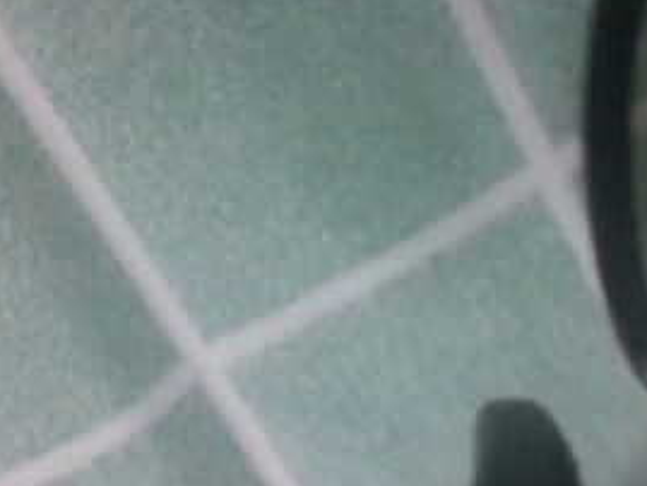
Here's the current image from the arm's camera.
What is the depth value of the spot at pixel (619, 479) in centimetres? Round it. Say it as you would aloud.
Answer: fifteen centimetres
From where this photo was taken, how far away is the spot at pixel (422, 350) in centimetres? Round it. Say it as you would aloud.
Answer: fifteen centimetres
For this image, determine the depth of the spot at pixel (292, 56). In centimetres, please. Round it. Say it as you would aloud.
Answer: thirteen centimetres
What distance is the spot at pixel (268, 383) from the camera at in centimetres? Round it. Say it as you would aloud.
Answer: fourteen centimetres
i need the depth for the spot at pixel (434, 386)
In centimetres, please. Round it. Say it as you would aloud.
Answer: fifteen centimetres
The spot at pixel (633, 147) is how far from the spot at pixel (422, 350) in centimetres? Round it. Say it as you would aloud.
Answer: three centimetres
